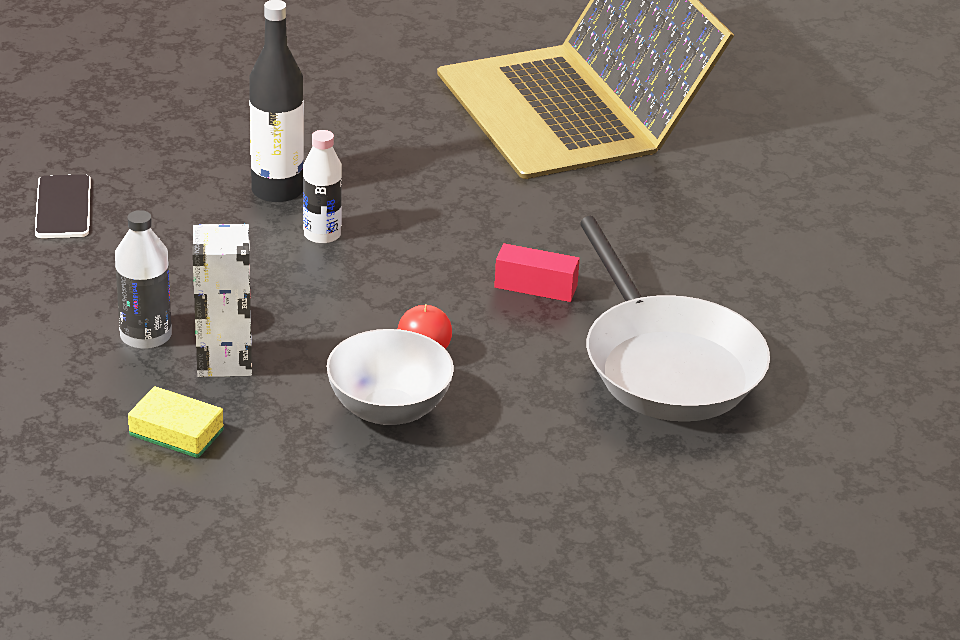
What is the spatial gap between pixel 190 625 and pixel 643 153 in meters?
1.189

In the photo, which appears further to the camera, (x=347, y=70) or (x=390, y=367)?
(x=347, y=70)

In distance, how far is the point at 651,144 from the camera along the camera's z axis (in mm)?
3385

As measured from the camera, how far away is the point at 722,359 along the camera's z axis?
2966mm

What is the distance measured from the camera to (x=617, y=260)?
3.048 metres

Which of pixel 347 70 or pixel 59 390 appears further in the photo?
pixel 347 70

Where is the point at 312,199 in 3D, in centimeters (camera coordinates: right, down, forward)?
(-23.4, -16.8, 311.5)

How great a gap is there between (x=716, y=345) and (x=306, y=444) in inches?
22.96

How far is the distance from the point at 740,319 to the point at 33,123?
3.745 ft

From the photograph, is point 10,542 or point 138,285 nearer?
point 10,542

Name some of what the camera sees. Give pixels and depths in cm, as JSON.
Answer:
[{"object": "box", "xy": [222, 299], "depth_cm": 282.3}, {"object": "sponge", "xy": [175, 422], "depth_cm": 276.0}]

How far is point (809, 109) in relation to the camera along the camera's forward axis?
11.529ft

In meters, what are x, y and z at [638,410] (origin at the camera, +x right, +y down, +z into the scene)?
(0.204, 0.116, 2.867)

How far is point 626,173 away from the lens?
10.951 feet

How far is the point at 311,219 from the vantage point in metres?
3.135

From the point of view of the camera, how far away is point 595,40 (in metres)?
3.560

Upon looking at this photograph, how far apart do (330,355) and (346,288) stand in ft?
0.811

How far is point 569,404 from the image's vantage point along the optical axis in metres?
2.880
